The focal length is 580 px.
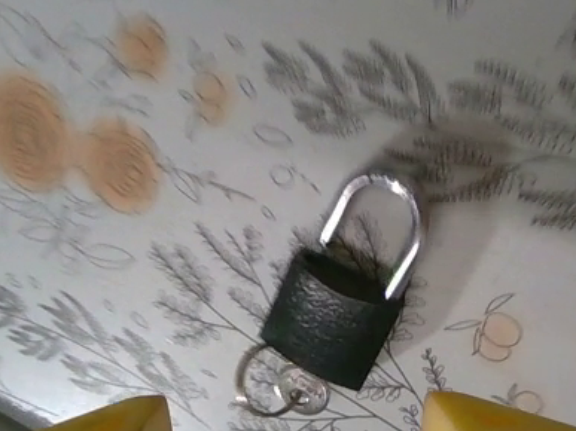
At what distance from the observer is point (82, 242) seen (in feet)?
0.65

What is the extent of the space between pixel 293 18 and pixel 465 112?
4.9cm

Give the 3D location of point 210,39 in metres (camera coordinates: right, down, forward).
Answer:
(-0.021, -0.048, 0.159)

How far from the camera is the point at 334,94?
0.15m

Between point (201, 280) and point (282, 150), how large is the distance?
0.05 metres

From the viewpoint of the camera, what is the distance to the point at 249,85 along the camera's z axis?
0.516 feet

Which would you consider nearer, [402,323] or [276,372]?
[402,323]

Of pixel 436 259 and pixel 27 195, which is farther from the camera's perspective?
pixel 27 195

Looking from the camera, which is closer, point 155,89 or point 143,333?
point 155,89

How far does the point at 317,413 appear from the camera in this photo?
17.5 cm

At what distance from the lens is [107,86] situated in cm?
17.7

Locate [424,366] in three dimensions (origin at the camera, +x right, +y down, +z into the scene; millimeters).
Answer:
(37, 41, 157)

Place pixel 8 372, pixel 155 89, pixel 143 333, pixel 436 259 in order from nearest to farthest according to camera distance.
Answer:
pixel 436 259, pixel 155 89, pixel 143 333, pixel 8 372

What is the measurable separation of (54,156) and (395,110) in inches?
4.57

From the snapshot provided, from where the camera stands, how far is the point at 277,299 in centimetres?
15.9

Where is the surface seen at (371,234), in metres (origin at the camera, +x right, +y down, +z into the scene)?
(0.022, 0.005, 0.154)

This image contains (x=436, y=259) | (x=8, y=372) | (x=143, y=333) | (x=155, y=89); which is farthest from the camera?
(x=8, y=372)

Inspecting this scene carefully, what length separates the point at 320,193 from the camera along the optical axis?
0.16 m

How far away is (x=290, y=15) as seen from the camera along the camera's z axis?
0.15 meters

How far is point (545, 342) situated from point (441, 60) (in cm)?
7.3

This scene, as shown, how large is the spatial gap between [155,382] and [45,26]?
0.401ft

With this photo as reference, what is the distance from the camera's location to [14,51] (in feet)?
0.62

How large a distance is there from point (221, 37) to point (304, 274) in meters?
0.07
